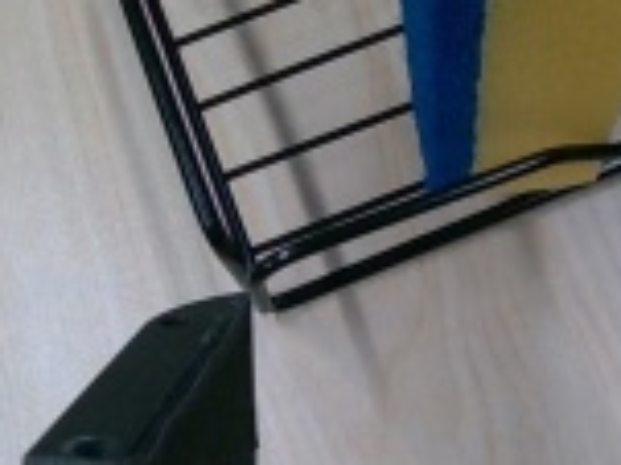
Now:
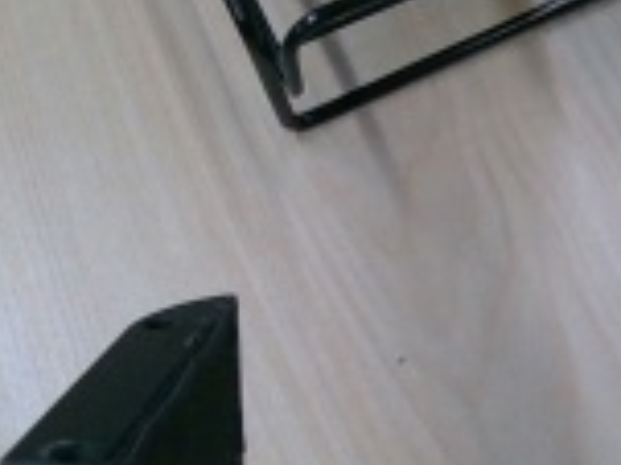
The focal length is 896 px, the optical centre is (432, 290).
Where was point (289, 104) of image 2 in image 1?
[266, 287]
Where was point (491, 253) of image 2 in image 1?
[471, 461]
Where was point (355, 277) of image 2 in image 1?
out of view
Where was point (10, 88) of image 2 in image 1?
out of view
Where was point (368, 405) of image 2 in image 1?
out of view
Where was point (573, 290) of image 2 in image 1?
out of view
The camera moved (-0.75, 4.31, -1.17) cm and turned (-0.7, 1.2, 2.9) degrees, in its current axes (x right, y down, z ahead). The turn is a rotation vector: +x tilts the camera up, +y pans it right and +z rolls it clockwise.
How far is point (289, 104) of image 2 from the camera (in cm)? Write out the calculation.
In image 1: (266, 287)
Lens distortion: small
Without the rotation = (266, 287) rotated by (0.7, -1.2, -2.9) degrees = (246, 285)
Disparity in y = 285 − 104 = 181 px
Pixels from centre = 285 − 290 = -5 px
Depth = (focal length × move down − pixels from centre × move ahead) ÷ disparity = (896 × 4.31 − (-5) × (-1.17)) ÷ 181 = (3861.76 − 5.85) ÷ 181 = 3855.91 ÷ 181 = 21.3 cm
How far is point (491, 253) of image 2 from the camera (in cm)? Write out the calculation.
In image 1: (471, 461)
Lens distortion: small
Without the rotation = (471, 461) rotated by (0.7, -1.2, -2.9) degrees = (460, 448)
Disparity in y = 448 − 253 = 195 px
Pixels from centre = 448 − 290 = 158 px
Depth = (focal length × move down − pixels from centre × move ahead) ÷ disparity = (896 × 4.31 − 158 × (-1.17)) ÷ 195 = (3861.76 − (-184.86)) ÷ 195 = 4046.62 ÷ 195 = 20.8 cm
